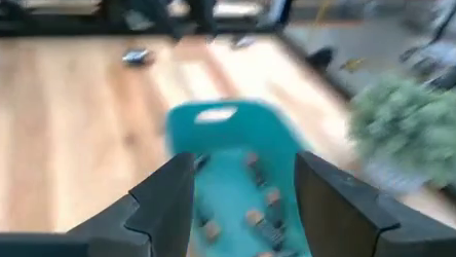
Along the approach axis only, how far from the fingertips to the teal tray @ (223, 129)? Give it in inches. Approximately 11.7 inches.
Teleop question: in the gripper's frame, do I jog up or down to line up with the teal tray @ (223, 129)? Move the gripper down.
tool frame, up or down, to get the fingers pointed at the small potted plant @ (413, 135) Shift down.
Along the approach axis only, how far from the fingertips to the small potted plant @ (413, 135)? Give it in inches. Approximately 9.8 inches.
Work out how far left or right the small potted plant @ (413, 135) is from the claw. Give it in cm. That's 22.1 centimeters to the right.
